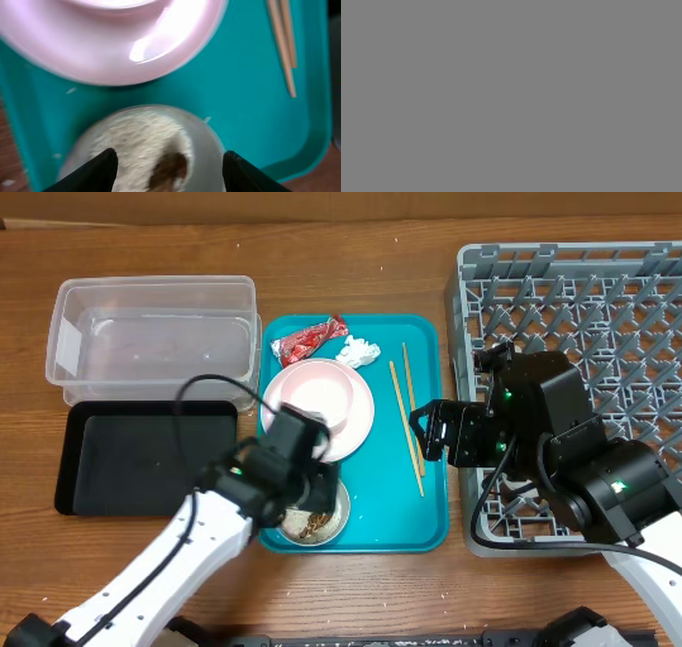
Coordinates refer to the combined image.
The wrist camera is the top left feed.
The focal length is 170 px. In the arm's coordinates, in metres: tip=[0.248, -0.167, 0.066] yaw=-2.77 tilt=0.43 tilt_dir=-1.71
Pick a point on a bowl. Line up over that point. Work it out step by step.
Bowl: pixel (212, 144)
Spot straight below the gripper: (153, 126)
Offset right in the image ≈ 0.053 m
Offset up in the image ≈ -0.015 m
Image right, in the arm's axes = (cos(yaw), sin(yaw)) = (cos(-2.77), sin(-2.77)) = (-0.932, -0.363)
Image up, in the arm's axes = (-sin(yaw), cos(yaw)) = (0.363, -0.932)
Move = offset right × image right + offset up × image up = 0.053 × (-0.932, -0.363) + (-0.015) × (0.363, -0.932) = (-0.055, -0.005) m
New position = tip + move = (0.248, -0.167) + (-0.055, -0.005) = (0.193, -0.172) m
Length of the move = √((-0.055)² + (-0.005)²) = 0.055 m
Lined up to begin with (within 0.02 m)? 0.055 ≥ 0.02, so no
